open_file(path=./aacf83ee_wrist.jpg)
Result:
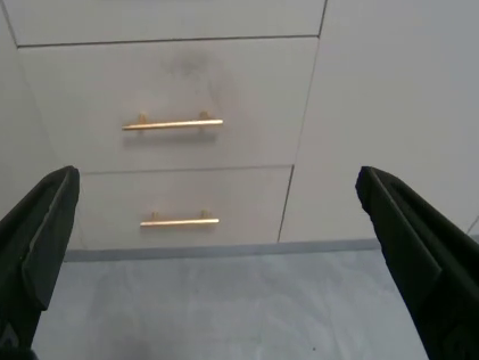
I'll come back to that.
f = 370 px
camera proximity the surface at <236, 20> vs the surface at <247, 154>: The surface at <236, 20>
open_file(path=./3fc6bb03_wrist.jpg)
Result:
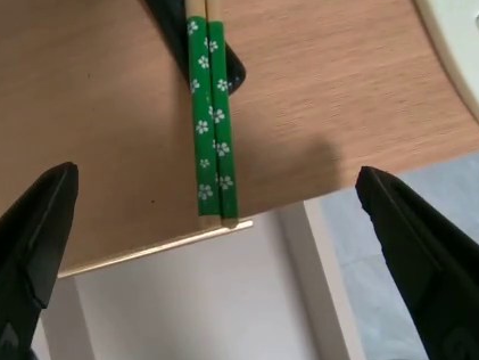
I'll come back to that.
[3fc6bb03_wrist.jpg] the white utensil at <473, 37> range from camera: 17 centimetres
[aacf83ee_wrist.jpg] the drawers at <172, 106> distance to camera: 53 centimetres
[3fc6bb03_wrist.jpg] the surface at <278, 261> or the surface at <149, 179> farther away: The surface at <278, 261>
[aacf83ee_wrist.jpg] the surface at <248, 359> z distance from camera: 70 centimetres
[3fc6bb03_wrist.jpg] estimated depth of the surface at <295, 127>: 17 centimetres
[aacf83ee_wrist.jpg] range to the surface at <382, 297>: 82 centimetres
